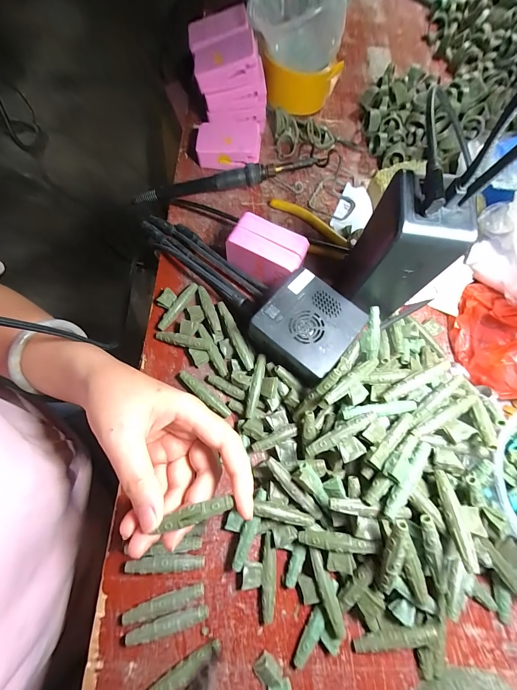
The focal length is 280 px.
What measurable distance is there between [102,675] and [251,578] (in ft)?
0.39

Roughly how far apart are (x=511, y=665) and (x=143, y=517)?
0.29 metres

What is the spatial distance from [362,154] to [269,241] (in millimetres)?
227

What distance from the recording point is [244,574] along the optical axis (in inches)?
8.24

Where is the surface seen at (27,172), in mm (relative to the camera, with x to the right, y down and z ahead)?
(-1024, -761, 1255)

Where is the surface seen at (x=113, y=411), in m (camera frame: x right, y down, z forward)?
(-0.096, 0.044, 0.187)

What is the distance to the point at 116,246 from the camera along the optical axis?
123.2 cm

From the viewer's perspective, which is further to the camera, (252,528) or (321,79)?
(321,79)

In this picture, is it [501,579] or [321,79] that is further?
[321,79]

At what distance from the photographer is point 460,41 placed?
0.45 meters

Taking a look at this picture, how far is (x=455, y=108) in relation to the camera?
33.5 centimetres

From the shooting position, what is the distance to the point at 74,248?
128.8cm

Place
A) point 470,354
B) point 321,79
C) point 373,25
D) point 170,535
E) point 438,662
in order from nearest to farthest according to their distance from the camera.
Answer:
point 170,535 → point 438,662 → point 470,354 → point 321,79 → point 373,25

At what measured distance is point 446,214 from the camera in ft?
0.56

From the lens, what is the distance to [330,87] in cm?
38.1

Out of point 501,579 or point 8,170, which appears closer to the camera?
point 501,579

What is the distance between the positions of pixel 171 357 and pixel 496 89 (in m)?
0.52

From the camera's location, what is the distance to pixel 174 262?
299 millimetres

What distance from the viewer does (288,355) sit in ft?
0.75

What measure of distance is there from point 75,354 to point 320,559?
0.24 metres

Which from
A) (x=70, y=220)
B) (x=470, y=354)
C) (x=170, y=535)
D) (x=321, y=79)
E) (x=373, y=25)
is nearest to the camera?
(x=170, y=535)

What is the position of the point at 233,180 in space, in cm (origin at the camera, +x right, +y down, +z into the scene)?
(-2.7, -18.2, 31.2)

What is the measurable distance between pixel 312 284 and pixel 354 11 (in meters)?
0.57
